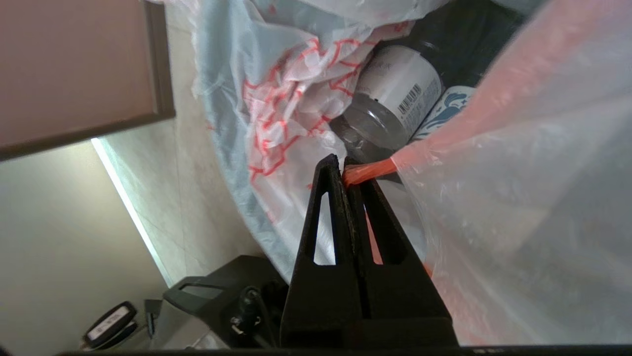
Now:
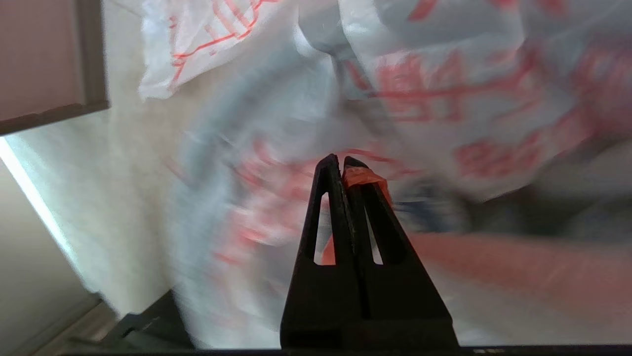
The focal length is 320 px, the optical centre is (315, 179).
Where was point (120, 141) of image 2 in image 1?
[185, 143]
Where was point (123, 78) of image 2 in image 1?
[183, 88]
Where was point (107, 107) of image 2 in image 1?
[174, 115]
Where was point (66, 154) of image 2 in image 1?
[149, 164]
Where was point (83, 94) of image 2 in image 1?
[156, 105]
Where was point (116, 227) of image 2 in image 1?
[187, 224]
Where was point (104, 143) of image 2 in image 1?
[174, 148]
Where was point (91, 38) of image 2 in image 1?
[160, 59]
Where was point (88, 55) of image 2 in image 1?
[158, 73]
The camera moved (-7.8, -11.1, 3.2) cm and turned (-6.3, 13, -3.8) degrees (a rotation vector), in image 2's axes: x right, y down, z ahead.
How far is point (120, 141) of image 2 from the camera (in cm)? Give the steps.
Match in image 1: (185, 143)
Lens distortion: small
Corrected for the turn = (185, 143) rotated by (6.3, -13, 3.8) degrees = (90, 87)
Disparity in y = 87 − 141 = -54 px
Pixels from centre = 87 − 179 = -92 px
Depth = (focal length × move down − pixels from centre × move ahead) ÷ disparity = (320 × (-11.1) − (-92) × 3.2) ÷ (-54) = (-3552 − (-294.4)) ÷ (-54) = -3257.6 ÷ (-54) = 60.3 cm
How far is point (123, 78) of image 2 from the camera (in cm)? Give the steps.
Match in image 1: (183, 88)
Lens distortion: small
Corrected for the turn = (183, 88) rotated by (6.3, -13, 3.8) degrees = (88, 20)
Disparity in y = 20 − 78 = -58 px
Pixels from centre = 20 − 179 = -159 px
Depth = (focal length × move down − pixels from centre × move ahead) ÷ disparity = (320 × (-11.1) − (-159) × 3.2) ÷ (-58) = (-3552 − (-508.8)) ÷ (-58) = -3043.2 ÷ (-58) = 52.5 cm
